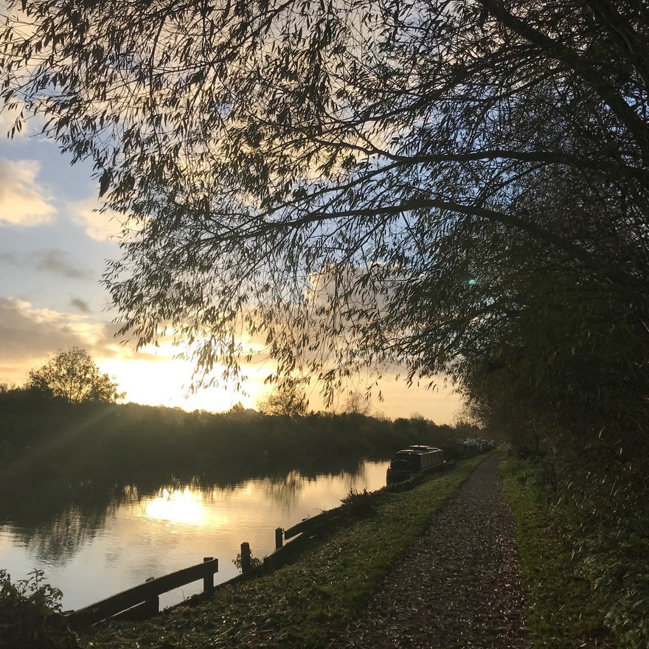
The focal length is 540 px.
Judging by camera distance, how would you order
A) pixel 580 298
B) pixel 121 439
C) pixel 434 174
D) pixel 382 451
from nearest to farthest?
pixel 580 298, pixel 434 174, pixel 121 439, pixel 382 451

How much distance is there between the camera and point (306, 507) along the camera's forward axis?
87.5 feet

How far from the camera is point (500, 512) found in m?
16.4

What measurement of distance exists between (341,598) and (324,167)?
6.10 m

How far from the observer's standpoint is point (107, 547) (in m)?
18.1

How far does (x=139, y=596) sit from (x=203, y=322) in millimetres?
5665

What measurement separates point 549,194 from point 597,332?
1.79 metres

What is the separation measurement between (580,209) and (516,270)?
41.3 inches

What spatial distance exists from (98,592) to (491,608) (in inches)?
421

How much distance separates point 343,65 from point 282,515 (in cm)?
2159

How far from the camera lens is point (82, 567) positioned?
15.9m

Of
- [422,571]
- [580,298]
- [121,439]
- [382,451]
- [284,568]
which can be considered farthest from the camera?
[382,451]

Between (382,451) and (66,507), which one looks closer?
(66,507)

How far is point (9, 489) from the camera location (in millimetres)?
29766

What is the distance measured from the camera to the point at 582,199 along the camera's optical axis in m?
4.80

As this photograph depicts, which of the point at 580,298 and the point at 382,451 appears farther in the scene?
the point at 382,451

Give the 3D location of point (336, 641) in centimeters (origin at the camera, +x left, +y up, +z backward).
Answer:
(-14, -376, -647)

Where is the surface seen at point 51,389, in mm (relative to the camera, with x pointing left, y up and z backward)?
(24574, -5870, -49000)

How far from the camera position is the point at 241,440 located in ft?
185

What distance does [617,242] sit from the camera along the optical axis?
4.26 m

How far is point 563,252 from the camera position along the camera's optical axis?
5.20 meters

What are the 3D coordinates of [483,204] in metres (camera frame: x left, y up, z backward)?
(-1.75, 1.32, -6.01)
